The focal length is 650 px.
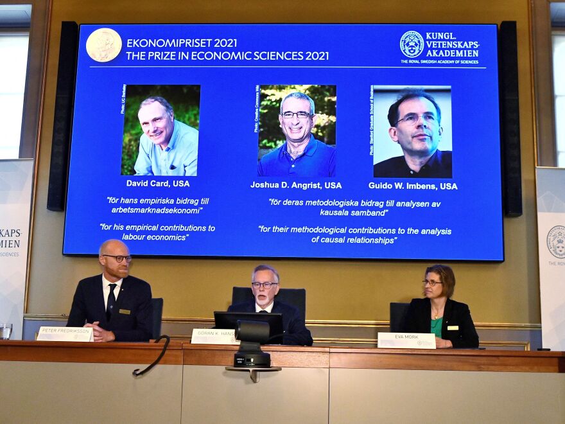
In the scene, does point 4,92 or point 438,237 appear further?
point 4,92

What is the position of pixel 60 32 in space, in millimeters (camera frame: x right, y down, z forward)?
(-1846, -1493, 5426)

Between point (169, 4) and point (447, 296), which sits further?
point (169, 4)

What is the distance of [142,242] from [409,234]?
2.02 metres

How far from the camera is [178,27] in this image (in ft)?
17.2

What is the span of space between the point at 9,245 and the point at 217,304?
5.42ft

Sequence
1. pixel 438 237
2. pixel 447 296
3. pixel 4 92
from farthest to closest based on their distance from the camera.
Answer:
pixel 4 92
pixel 438 237
pixel 447 296

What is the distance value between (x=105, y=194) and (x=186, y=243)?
0.75 metres

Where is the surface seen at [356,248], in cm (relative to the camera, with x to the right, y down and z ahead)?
(55, 27, 489)

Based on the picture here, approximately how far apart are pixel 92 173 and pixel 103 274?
4.51 ft

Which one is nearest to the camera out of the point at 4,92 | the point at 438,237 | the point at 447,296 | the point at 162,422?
the point at 162,422

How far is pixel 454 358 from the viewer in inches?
110

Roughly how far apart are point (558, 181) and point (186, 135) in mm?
2858

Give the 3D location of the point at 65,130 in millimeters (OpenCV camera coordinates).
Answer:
(-1695, -635, 5102)

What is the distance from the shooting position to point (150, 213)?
5008 millimetres

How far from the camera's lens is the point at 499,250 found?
4836 mm

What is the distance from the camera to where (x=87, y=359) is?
9.30 ft

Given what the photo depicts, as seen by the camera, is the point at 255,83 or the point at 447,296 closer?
the point at 447,296

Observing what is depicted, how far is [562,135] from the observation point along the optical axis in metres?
5.40

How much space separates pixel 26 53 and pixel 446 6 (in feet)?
12.1

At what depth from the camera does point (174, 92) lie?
518 centimetres

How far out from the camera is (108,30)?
525cm

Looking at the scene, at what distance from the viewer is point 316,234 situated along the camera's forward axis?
4.91 metres
